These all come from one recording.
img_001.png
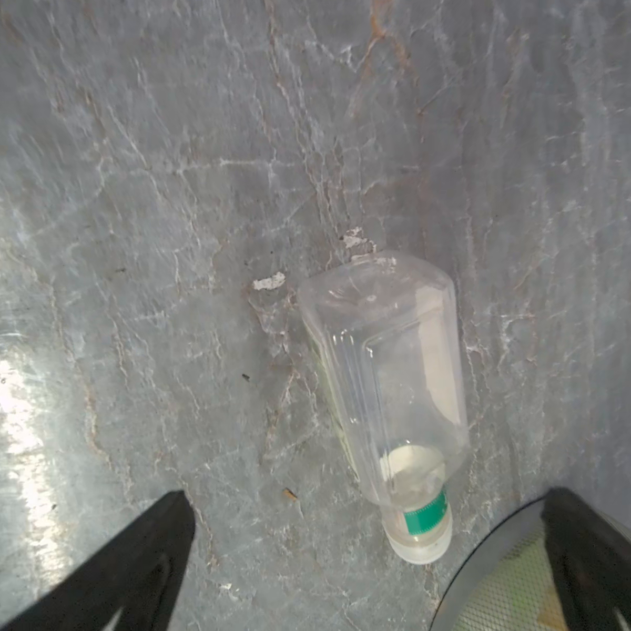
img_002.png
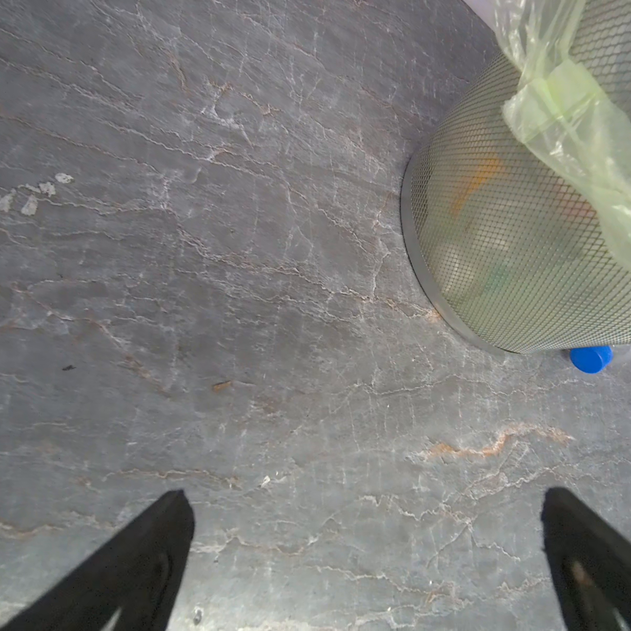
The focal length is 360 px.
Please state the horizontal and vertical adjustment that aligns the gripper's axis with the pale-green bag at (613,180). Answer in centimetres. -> right 10.5, then up 6.7
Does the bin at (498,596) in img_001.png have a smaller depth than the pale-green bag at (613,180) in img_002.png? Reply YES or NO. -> NO
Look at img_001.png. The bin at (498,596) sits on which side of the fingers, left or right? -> right
